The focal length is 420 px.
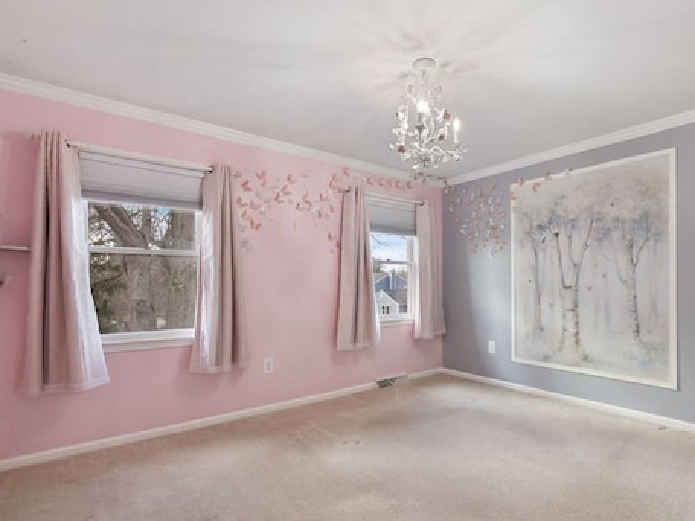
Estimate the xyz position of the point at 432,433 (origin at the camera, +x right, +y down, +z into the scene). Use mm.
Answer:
(621, 1249, 2970)

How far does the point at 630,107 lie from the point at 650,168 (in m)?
0.58

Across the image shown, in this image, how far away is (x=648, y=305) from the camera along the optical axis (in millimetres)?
2990

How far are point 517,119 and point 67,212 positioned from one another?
3031mm

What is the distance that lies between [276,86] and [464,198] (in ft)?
8.62

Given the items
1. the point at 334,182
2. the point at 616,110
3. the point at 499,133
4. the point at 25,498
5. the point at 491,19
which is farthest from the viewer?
the point at 334,182

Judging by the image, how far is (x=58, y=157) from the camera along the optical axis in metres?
2.76

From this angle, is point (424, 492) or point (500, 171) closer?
point (424, 492)

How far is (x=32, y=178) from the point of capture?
280 centimetres

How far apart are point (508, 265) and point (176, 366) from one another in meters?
3.06

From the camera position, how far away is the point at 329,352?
3.96 m

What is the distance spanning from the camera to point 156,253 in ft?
10.7

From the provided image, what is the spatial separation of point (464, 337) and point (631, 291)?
1.85 m

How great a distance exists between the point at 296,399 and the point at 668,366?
298cm

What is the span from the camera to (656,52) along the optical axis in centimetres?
205

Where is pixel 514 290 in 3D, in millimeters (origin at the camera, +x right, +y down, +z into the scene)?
(1664, 295, 3995)

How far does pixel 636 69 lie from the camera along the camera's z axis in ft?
7.29

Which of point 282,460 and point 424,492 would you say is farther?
point 282,460

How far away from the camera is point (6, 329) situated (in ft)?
8.87

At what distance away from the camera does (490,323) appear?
426 cm

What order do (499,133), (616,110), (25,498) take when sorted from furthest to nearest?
(499,133)
(616,110)
(25,498)

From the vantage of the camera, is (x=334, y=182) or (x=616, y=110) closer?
(x=616, y=110)

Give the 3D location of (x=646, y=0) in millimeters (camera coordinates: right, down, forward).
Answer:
(1283, -1112, 1668)
